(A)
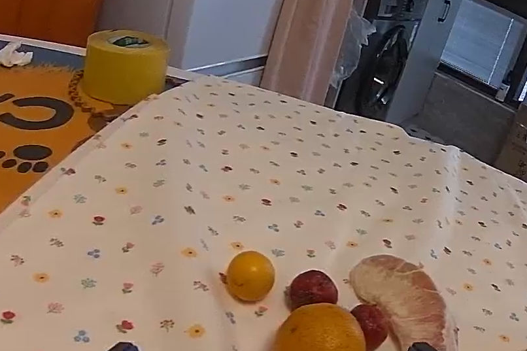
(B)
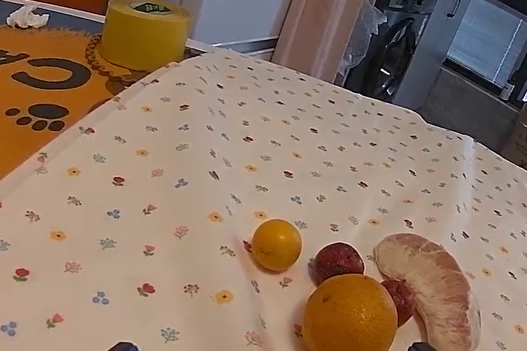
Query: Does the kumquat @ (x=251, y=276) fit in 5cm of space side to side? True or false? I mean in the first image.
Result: True
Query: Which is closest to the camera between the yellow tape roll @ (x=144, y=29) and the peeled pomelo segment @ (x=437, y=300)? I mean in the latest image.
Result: Of the yellow tape roll @ (x=144, y=29) and the peeled pomelo segment @ (x=437, y=300), the camera is closer to the peeled pomelo segment.
